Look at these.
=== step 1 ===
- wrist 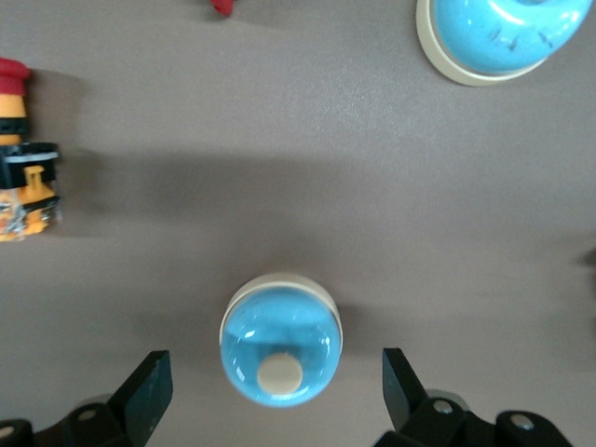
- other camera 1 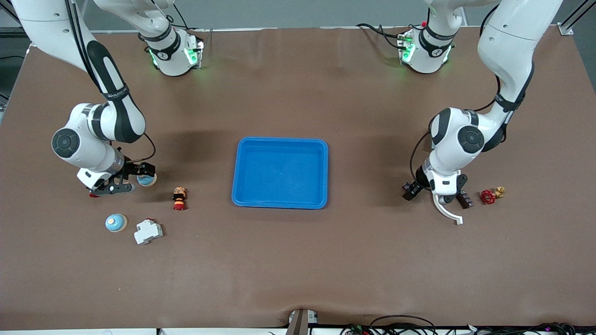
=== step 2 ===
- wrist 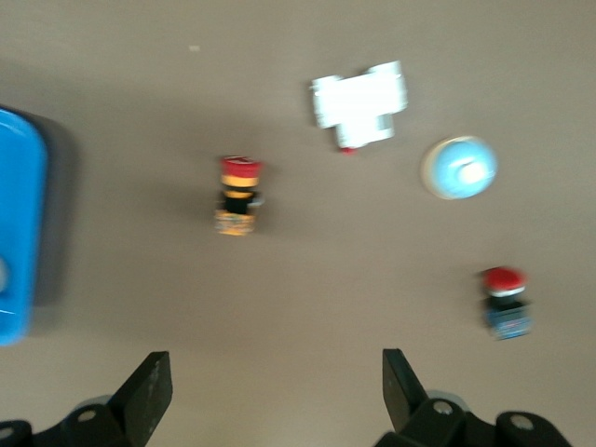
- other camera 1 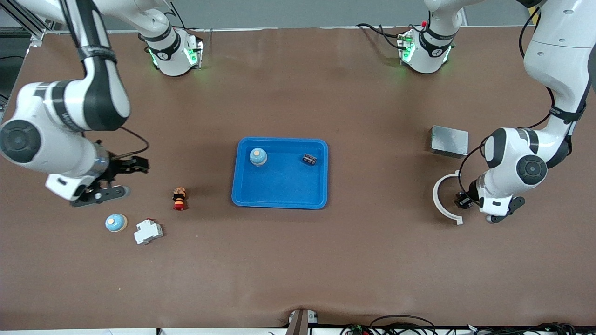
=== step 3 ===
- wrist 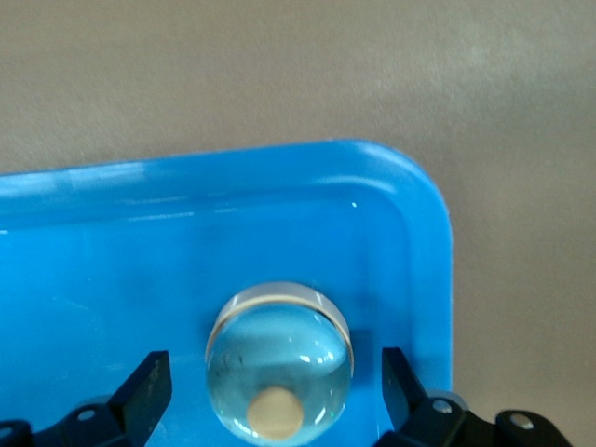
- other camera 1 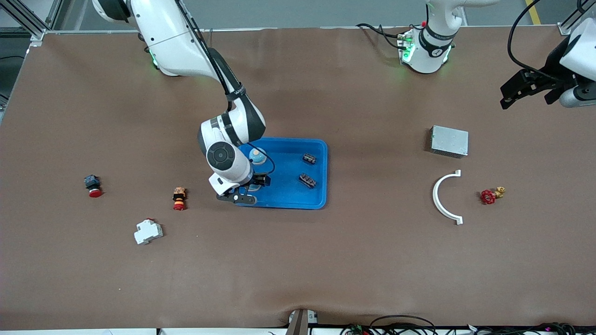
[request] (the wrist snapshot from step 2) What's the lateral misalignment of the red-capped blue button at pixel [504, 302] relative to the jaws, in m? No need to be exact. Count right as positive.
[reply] +0.24
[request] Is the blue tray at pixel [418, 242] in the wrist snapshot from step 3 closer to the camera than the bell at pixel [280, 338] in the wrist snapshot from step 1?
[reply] yes
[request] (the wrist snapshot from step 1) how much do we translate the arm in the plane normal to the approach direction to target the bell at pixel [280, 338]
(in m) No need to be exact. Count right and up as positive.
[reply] (+0.00, +0.01)
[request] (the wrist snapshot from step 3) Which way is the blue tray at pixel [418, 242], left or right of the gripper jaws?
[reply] right
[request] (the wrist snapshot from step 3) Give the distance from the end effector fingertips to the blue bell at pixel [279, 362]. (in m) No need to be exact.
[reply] 0.04
